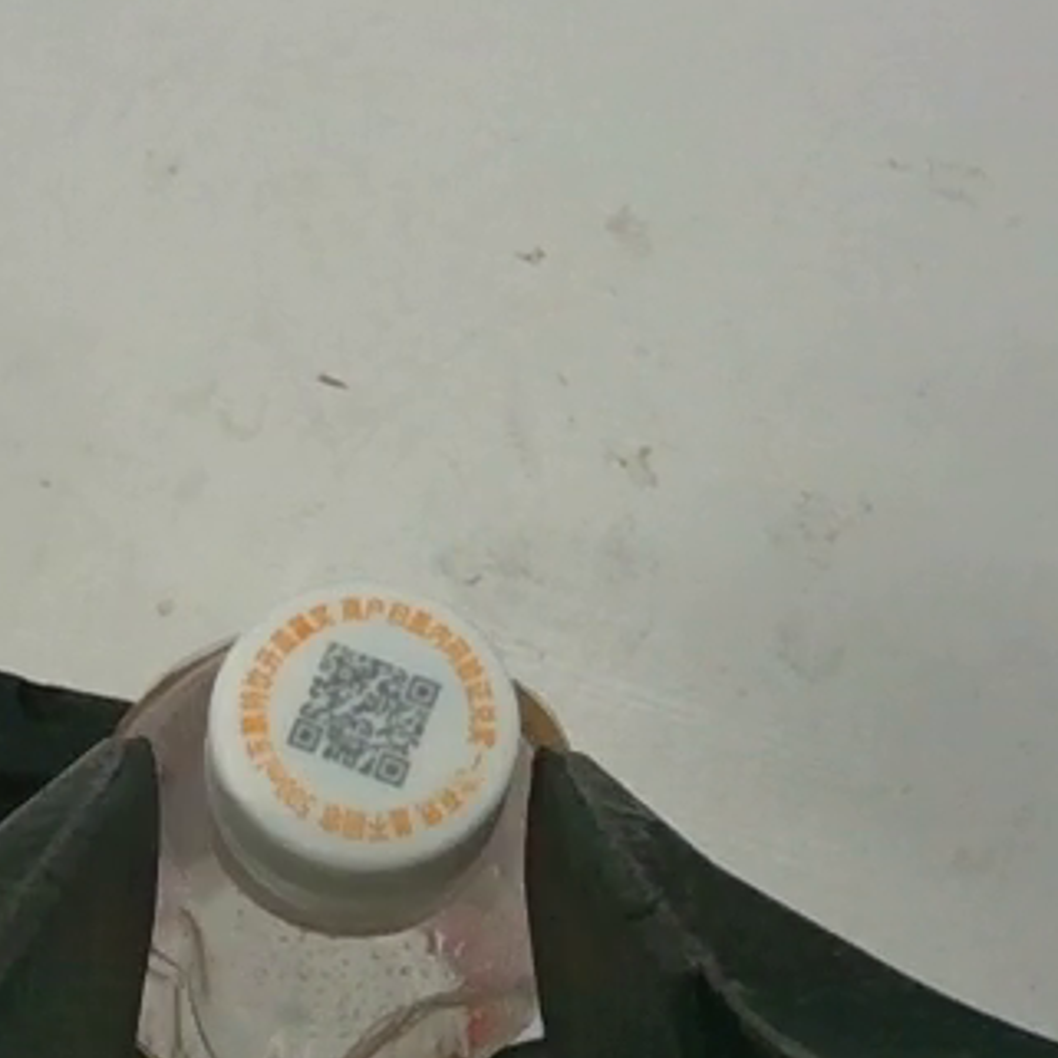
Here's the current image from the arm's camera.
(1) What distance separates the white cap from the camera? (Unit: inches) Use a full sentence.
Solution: The picture puts the white cap at a depth of 5.3 in.
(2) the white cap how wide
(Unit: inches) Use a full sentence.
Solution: A gripper closing on the white cap needs an opening of about 1.1 in.
